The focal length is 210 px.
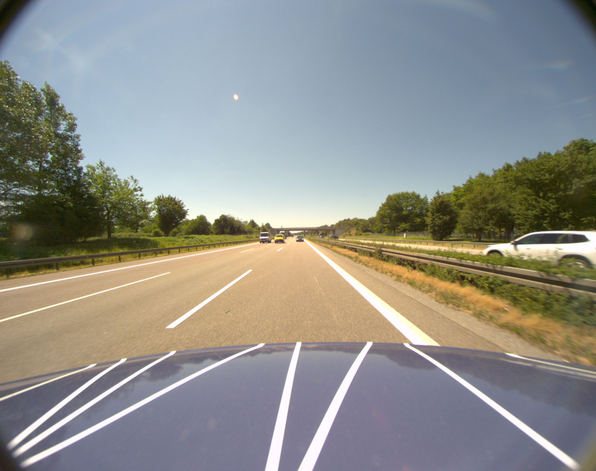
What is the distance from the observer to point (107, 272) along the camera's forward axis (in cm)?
1119

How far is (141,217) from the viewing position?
24.6m

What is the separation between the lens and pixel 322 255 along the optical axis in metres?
15.9

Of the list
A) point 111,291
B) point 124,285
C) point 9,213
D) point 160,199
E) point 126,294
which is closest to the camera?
point 126,294

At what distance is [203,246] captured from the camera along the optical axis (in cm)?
3332

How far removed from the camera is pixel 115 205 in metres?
21.9

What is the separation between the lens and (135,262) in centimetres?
1561

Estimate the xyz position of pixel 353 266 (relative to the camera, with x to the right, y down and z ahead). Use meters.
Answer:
(2.77, 1.46, 10.69)

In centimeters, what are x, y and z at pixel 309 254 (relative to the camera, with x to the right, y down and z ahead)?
(84, 138, 1693)

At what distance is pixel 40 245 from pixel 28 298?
44.0 ft

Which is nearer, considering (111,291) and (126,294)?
(126,294)

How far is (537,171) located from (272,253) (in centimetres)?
2957

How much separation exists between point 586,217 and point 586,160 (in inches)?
218

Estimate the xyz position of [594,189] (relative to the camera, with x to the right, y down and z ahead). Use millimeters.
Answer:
(28859, -4712, 20483)

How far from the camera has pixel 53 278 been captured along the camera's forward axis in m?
10.0

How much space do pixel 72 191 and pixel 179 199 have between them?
61.4 feet

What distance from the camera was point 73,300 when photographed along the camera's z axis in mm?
6057

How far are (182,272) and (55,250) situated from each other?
1271 cm

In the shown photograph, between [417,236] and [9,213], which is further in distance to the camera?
[417,236]

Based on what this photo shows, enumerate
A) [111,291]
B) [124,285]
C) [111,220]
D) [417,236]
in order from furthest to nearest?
[417,236] > [111,220] > [124,285] > [111,291]

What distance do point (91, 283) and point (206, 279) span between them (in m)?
4.70

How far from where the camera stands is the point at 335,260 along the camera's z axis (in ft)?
42.7
